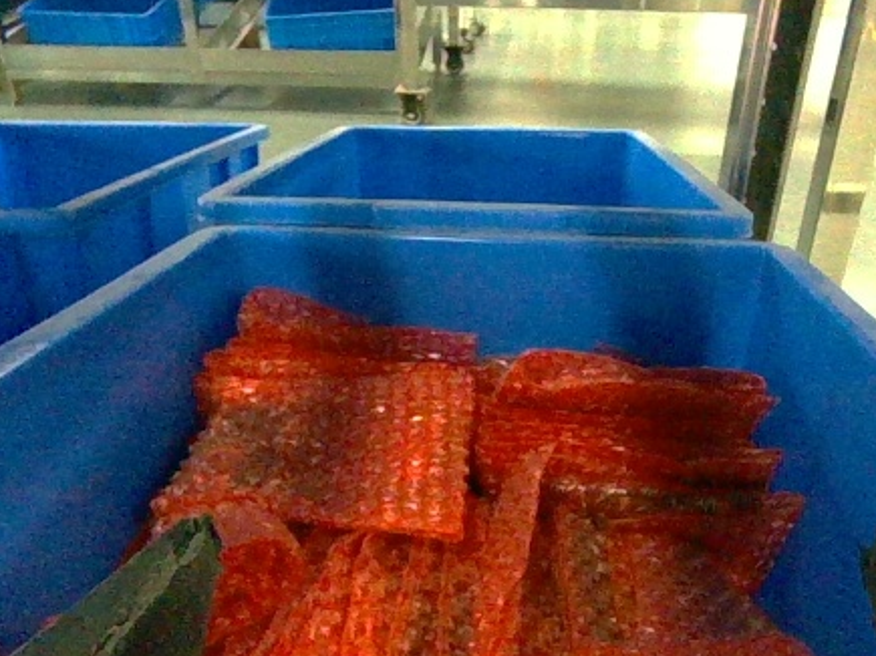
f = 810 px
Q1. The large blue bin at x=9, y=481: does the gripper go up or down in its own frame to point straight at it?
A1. Down.

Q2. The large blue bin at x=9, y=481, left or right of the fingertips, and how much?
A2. Left by 171 mm.

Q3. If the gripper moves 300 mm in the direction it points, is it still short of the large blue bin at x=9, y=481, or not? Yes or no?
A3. No.

